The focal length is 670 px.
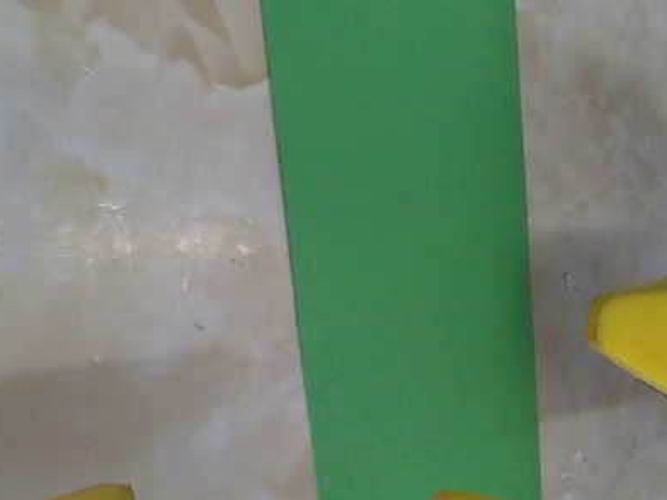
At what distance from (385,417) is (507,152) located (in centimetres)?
9.7

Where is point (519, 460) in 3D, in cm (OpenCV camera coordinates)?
(6.8, 7.7, 24.6)

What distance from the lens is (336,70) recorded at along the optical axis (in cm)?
17.6

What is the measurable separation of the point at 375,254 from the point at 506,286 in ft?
0.211

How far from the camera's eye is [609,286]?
0.923 feet

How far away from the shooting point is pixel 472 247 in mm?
219

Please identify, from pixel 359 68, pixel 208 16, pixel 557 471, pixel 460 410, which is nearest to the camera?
pixel 208 16

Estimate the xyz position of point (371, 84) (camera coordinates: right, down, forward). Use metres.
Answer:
(0.010, -0.045, 0.185)

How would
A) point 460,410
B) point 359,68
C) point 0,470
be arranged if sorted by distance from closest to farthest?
point 0,470, point 359,68, point 460,410

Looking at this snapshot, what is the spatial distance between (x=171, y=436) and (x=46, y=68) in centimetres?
8.3

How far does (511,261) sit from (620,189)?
3.05 inches

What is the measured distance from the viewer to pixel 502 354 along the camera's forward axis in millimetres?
235

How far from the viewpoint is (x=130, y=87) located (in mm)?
139

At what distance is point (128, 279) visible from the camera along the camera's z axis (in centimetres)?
14.1

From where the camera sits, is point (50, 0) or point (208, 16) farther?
point (208, 16)

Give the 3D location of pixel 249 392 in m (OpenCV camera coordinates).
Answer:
(-0.021, 0.035, 0.164)

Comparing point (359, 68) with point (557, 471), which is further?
point (557, 471)

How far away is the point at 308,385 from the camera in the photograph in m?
0.177

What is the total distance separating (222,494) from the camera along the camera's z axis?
160 mm

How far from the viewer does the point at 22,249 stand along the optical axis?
126 mm

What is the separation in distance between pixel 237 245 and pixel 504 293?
0.111 m

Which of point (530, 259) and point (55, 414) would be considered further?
point (530, 259)

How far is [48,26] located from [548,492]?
23.6cm
